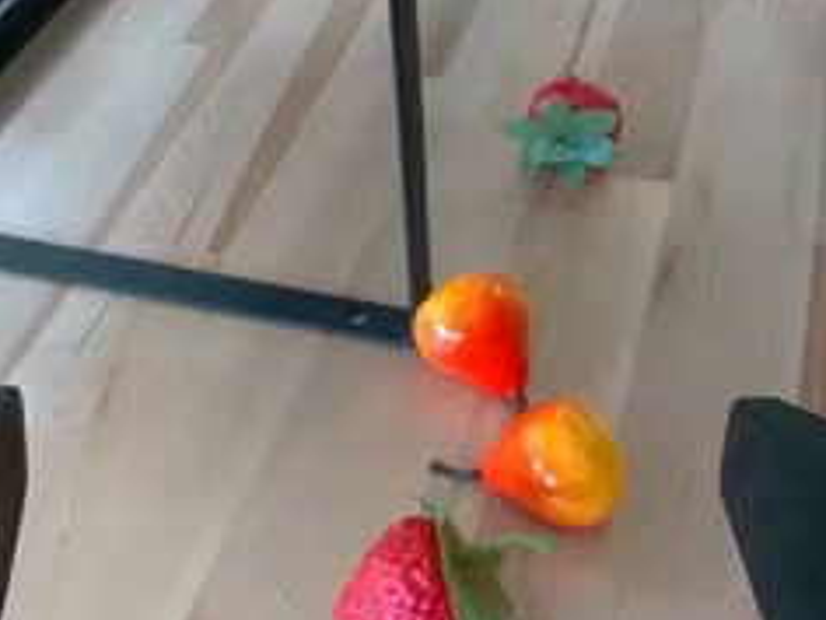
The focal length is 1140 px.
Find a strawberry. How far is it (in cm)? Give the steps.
Location: (428, 607)
Edges: (361, 560), (511, 608)
Size in pixels = √((511 - 361)² + (608 - 560)²) = 157 px
True size ≈ 3.7 cm
Depth = focal length × true size / size in pixels = 1140 × 3.7 / 157 = 26.9 cm
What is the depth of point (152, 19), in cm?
49.4
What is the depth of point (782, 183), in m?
0.367
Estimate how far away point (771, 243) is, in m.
0.349
